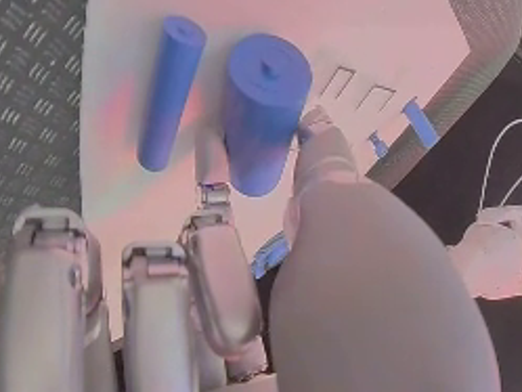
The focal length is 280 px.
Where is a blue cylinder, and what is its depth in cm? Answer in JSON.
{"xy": [181, 47], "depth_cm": 7.6}
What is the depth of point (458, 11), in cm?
18.8
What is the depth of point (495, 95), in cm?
57.9
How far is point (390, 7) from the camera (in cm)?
13.8
